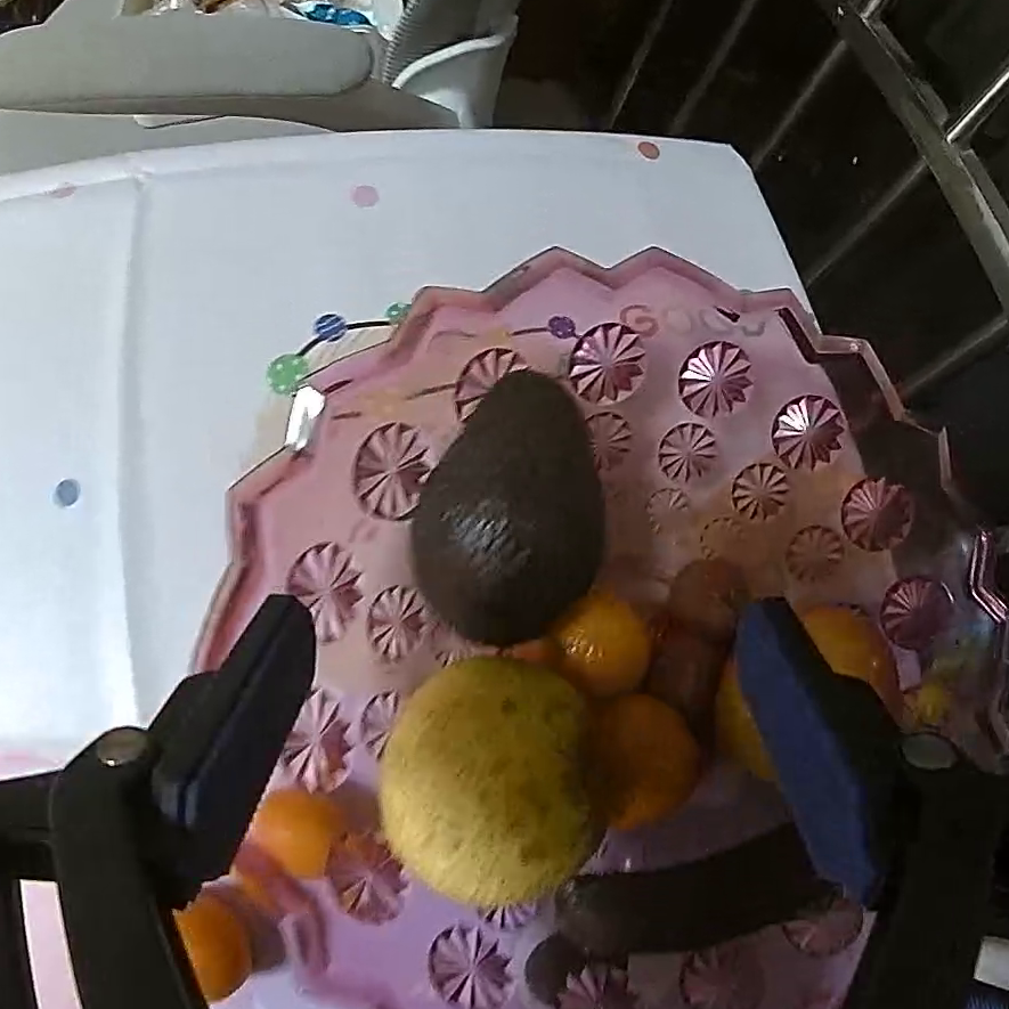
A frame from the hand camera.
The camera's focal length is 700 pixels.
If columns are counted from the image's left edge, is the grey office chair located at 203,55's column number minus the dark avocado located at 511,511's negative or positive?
Negative.
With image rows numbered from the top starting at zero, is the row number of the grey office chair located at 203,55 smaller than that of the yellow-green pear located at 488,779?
Yes.
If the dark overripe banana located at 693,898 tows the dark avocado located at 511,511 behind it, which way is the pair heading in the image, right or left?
Right.
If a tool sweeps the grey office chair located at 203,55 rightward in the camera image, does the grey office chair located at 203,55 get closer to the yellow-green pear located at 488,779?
Yes.
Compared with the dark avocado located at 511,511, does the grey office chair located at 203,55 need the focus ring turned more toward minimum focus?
No.
